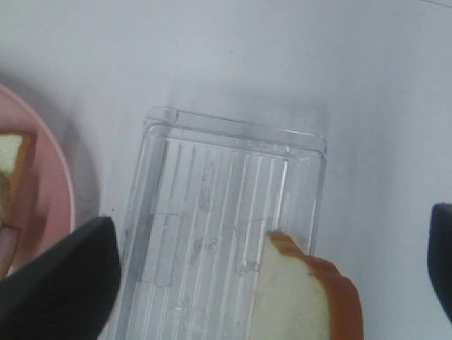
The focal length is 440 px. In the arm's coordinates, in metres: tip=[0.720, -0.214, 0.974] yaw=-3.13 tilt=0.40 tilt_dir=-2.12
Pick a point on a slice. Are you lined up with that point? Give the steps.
Slice: pixel (306, 314)
Going straight down, the gripper lands at: (195, 157)
Error right in the picture ≈ 0.054 m
Error up in the picture ≈ -0.081 m
Picture right, in the arm's axes = (cos(yaw), sin(yaw)) = (cos(-3.13), sin(-3.13)) = (-1.000, -0.012)
Picture up, in the arm's axes = (-sin(yaw), cos(yaw)) = (0.012, -1.000)
Move = error right × picture right + error up × picture up = 0.054 × (-1.000, -0.012) + (-0.081) × (0.012, -1.000) = (-0.055, 0.080) m
New position = tip + move = (0.720, -0.214) + (-0.055, 0.080) = (0.665, -0.134) m
Distance to move = √((-0.055)² + 0.080²) = 0.097 m
Lined up (within 0.02 m)? 0.097 ≥ 0.02, so no
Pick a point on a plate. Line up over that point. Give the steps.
Plate: pixel (43, 206)
Going straight down, the gripper lands at: (195, 157)
Error right in the picture ≈ -0.107 m
Error up in the picture ≈ -0.032 m
Picture right, in the arm's axes = (cos(yaw), sin(yaw)) = (cos(-3.13), sin(-3.13)) = (-1.000, -0.012)
Picture up, in the arm's axes = (-sin(yaw), cos(yaw)) = (0.012, -1.000)
Move = error right × picture right + error up × picture up = -0.107 × (-1.000, -0.012) + (-0.032) × (0.012, -1.000) = (0.107, 0.033) m
New position = tip + move = (0.720, -0.214) + (0.107, 0.033) = (0.827, -0.181) m
Distance to move = √(0.107² + 0.033²) = 0.112 m
Already lined up (within 0.02 m)? 0.112 ≥ 0.02, so no
